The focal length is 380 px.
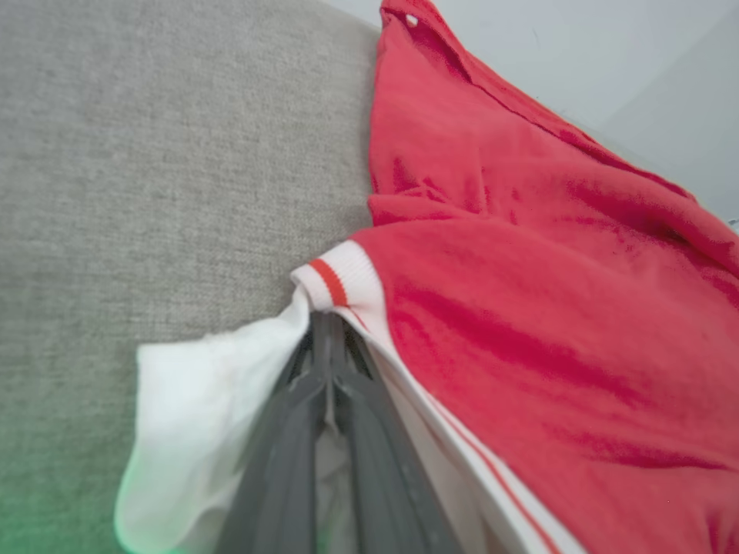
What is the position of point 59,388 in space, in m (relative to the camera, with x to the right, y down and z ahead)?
(-0.058, 0.021, 0.064)

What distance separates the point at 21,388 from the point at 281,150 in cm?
9.4

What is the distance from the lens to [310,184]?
0.12 m

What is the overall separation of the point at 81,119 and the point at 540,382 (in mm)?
148

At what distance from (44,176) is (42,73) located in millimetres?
38

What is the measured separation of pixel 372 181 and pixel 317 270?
52mm

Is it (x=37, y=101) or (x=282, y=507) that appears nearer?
(x=282, y=507)

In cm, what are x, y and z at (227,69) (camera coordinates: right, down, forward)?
(-5.0, -7.4, 13.0)

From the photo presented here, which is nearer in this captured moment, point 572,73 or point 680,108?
point 572,73

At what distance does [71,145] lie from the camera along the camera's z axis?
0.09 meters

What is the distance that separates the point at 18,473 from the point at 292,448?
0.156 ft

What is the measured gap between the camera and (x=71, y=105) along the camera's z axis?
3.66 inches

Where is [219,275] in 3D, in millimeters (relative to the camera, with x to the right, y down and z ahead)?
(-37, 0, 90)

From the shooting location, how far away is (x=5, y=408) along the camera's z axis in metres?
0.06

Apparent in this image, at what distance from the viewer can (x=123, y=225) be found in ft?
0.28

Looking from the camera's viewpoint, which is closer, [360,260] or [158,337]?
[158,337]

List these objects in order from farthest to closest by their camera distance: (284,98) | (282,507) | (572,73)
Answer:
(572,73)
(284,98)
(282,507)

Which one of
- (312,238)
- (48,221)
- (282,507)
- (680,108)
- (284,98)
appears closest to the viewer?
(282,507)

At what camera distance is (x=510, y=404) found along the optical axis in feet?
0.35

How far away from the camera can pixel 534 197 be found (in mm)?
167

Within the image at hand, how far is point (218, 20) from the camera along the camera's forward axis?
0.14 m

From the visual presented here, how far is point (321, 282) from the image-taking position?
3.76 inches

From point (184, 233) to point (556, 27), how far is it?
0.58 meters
